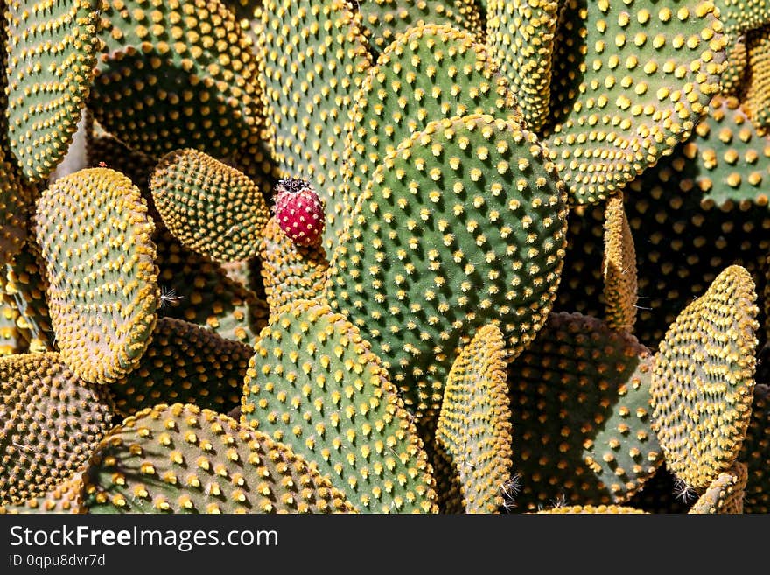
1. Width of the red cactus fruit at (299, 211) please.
2.1 centimetres
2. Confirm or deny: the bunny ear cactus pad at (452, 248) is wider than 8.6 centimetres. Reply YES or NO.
YES
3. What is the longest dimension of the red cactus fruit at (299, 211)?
3.3 centimetres
